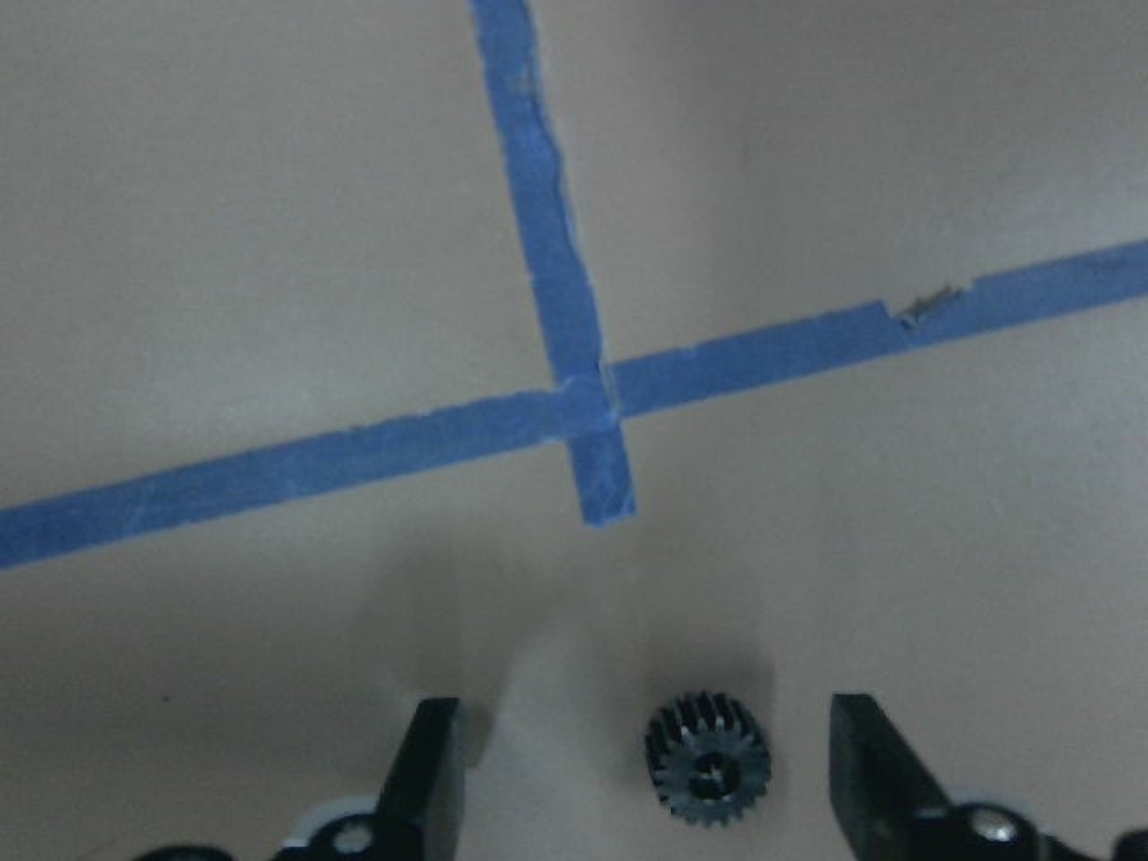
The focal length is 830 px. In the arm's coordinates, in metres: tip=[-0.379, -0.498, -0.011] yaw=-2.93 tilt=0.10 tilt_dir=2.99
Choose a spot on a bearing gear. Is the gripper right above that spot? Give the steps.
Bearing gear: pixel (707, 754)
Going straight down, the gripper lands at: (643, 732)
Gap right in the picture: about 0.010 m
Gap up in the picture: about 0.001 m
Picture right, in the arm's axes = (cos(yaw), sin(yaw)) = (cos(-2.93), sin(-2.93)) = (-0.978, -0.210)
Picture up, in the arm's axes = (-sin(yaw), cos(yaw)) = (0.210, -0.978)
Move = gap right * picture right + gap up * picture up = 0.010 * (-0.978, -0.210) + 0.001 * (0.210, -0.978) = (-0.010, -0.003) m
Goal = tip + move = (-0.379, -0.498) + (-0.010, -0.003) = (-0.389, -0.501) m
Length of the move = sqrt((-0.010)^2 + (-0.003)^2) = 0.010 m
Lined up (within 0.02 m)? 0.010 < 0.02, so yes
